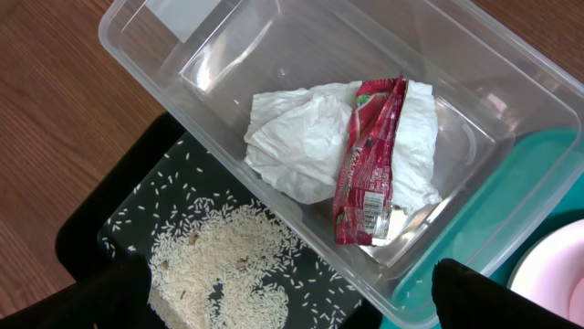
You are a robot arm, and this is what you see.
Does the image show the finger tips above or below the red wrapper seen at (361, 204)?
below
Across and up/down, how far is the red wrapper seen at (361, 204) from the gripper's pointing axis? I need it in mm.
right 56; down 61
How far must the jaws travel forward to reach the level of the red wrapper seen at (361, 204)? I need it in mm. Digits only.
130
